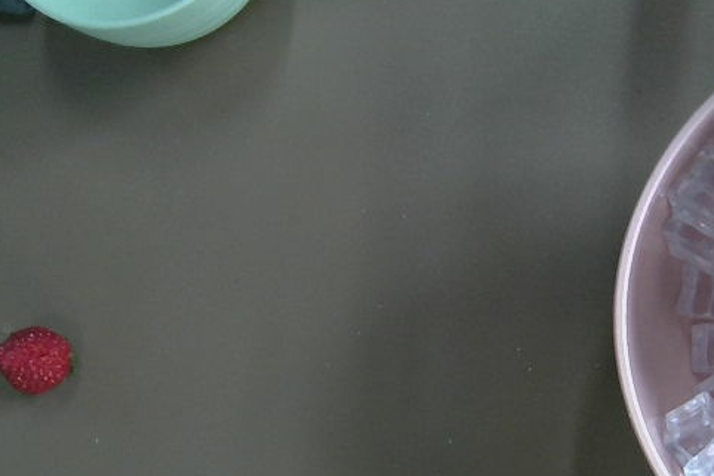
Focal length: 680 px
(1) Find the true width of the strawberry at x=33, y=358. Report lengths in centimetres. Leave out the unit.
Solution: 3.2
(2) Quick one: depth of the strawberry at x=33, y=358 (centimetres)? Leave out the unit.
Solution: 32.1
